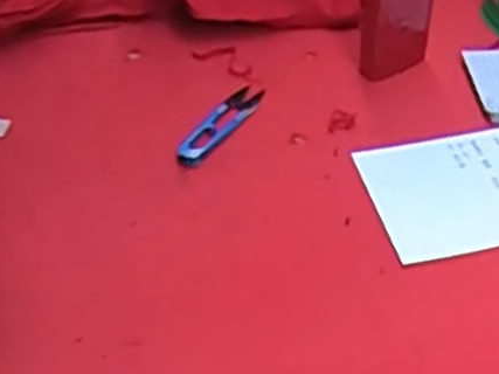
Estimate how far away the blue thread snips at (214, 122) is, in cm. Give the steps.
Endpoints: (180, 165), (259, 90)
Real size ≈ 8.3 cm
Size in the image = √((259 - 180)² + (165 - 90)²) = 109 px
Focal length ≈ 890 px
Distance from the camera = focal length × real size / size in the image = 890 × 8.3 / 109 = 67.8 cm
